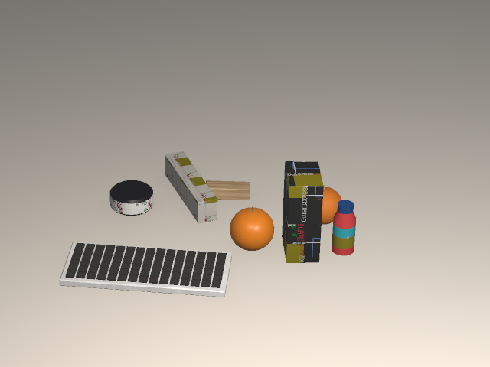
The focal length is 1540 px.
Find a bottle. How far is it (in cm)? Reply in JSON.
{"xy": [344, 228], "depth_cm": 287.2}
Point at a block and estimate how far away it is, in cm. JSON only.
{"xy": [230, 189], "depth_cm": 305.4}
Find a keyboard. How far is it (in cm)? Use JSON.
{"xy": [147, 269], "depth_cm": 281.8}
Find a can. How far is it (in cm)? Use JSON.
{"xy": [131, 197], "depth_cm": 299.9}
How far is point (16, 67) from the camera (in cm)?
354.8
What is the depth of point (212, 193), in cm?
299.5
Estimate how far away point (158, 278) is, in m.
2.799
